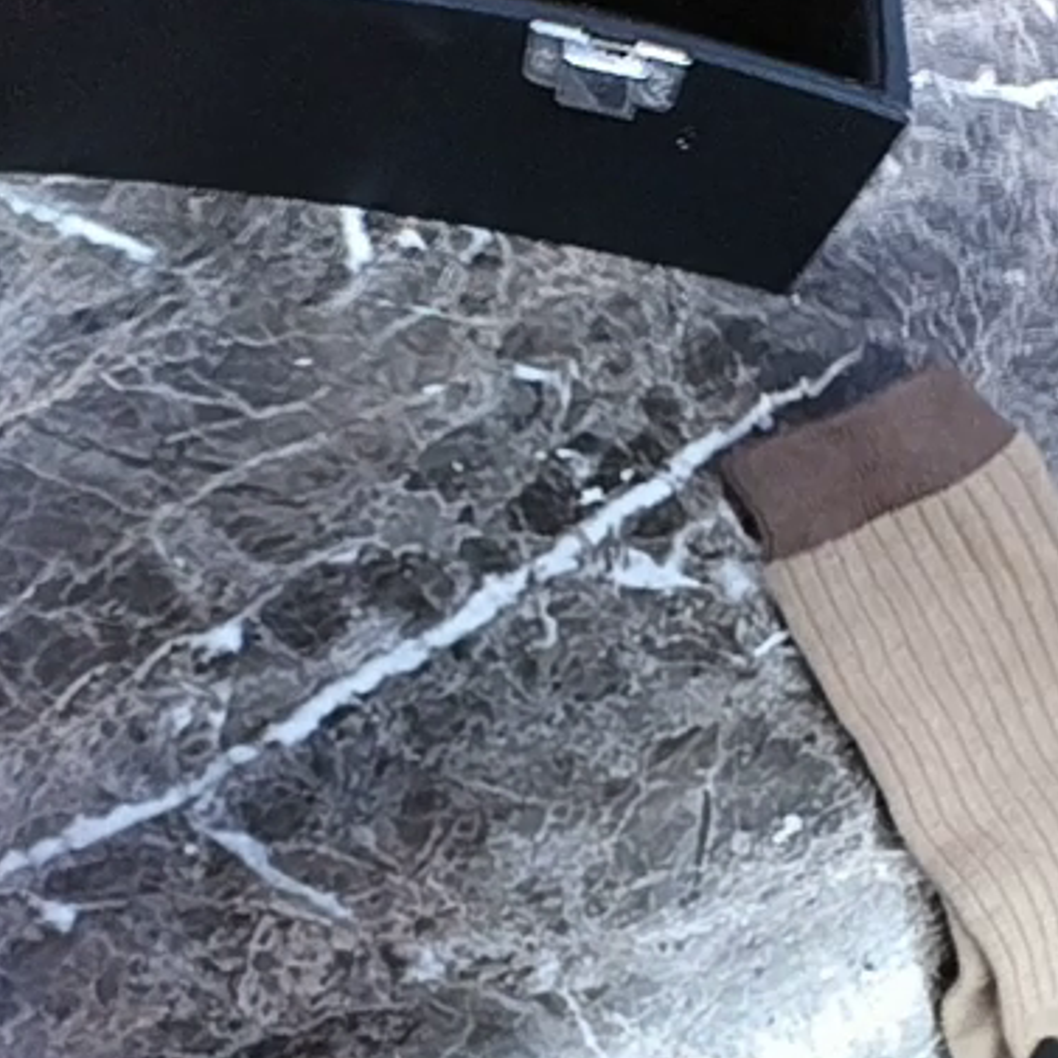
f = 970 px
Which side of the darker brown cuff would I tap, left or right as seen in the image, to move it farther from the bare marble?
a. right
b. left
b.
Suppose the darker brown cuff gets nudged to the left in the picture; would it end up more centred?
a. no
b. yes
b.
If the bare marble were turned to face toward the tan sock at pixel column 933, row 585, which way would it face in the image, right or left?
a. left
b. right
b.
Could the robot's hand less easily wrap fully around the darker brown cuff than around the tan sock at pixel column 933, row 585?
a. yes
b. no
b.
